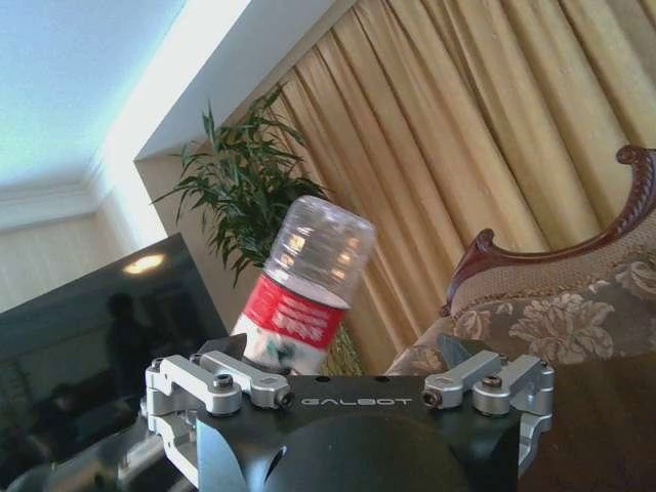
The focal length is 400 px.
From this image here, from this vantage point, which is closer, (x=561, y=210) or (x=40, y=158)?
(x=561, y=210)

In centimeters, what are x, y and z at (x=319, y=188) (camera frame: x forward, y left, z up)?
(225.5, 2.5, 34.0)

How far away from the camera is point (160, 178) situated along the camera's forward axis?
277.8cm

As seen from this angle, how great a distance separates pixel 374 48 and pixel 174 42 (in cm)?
110.4

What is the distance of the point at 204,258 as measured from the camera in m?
2.82

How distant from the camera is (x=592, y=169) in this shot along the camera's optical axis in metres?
1.84

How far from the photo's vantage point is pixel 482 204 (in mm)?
2183

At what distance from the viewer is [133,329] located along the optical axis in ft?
7.52

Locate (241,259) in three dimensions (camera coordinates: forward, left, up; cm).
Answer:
(224.4, 46.0, -6.3)

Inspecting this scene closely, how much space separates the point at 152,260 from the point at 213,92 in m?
1.07

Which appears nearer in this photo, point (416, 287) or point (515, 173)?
point (515, 173)

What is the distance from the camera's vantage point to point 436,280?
96.77 inches

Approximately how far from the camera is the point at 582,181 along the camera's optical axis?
1872 millimetres

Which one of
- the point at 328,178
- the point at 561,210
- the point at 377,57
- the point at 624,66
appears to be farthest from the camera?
the point at 328,178

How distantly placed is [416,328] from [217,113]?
6.318ft

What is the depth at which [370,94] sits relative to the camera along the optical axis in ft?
7.86

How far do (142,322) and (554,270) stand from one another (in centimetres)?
210.8
